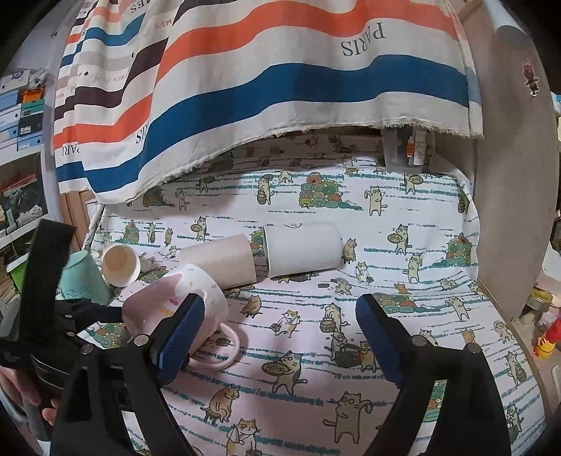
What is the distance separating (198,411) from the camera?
0.425 feet

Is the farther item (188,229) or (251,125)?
(188,229)

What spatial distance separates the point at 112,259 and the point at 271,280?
0.961ft

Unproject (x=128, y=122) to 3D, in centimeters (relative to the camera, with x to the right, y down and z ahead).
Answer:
(-37.4, -28.0, 37.5)

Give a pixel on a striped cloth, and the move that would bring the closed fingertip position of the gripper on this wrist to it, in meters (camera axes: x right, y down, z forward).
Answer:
(281, 88), offset (0.000, -0.249, 0.125)

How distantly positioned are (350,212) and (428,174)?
0.166 m

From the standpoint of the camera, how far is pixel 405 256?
12.91 inches

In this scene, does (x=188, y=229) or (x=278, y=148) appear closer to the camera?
(x=188, y=229)

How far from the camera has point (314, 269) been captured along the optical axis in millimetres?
320

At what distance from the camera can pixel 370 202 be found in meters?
0.342

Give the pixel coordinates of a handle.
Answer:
[224, 347]

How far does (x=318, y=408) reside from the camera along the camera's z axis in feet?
0.443

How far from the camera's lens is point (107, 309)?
15.8cm

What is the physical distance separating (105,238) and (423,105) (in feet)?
2.644

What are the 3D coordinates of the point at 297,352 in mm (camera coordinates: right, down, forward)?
(17, 116, 195)

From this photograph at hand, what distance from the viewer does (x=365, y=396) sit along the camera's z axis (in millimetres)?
139

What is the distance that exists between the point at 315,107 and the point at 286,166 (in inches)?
5.74

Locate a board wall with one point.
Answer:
(508, 174)

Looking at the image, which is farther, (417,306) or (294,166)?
(294,166)

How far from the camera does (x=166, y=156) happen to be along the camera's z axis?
0.978 ft
